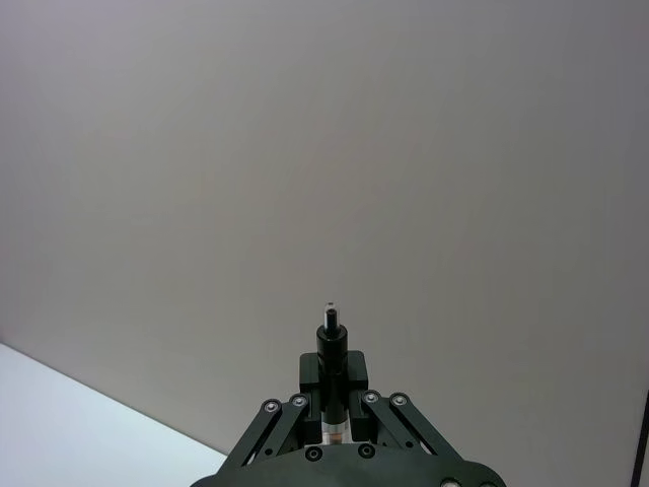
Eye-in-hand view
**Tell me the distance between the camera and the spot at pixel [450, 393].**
Approximately 314 millimetres.

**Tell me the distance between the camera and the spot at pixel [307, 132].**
Approximately 320 millimetres.

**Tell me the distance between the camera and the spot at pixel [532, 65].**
Approximately 231 millimetres.

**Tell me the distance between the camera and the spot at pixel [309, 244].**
Approximately 347 millimetres.

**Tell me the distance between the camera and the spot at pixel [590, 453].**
Approximately 271 millimetres.

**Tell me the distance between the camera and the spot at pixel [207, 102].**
Approximately 364 millimetres.

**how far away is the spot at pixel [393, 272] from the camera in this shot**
Estimated at 313 millimetres.

